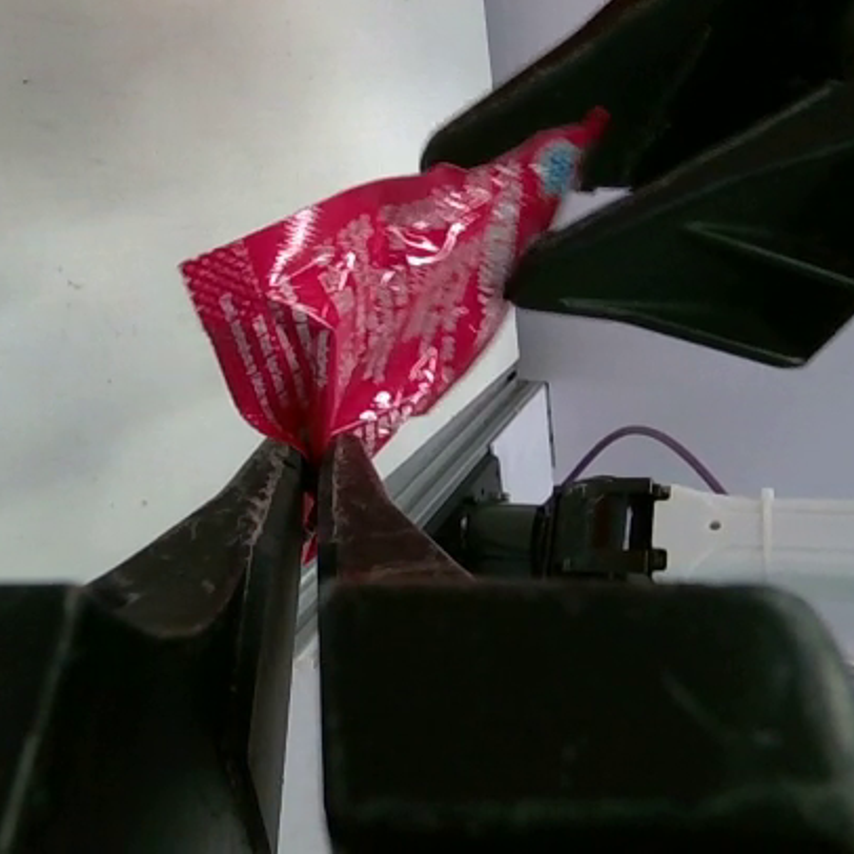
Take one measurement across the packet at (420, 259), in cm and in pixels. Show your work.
Physical span ≈ 3.9 cm
Opposite edges: (385, 180), (468, 368)
Span in the image = sqrt((468 - 385)^2 + (368 - 180)^2) = 206 px
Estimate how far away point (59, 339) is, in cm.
27.9
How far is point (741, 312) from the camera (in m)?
0.181
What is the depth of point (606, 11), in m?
0.185
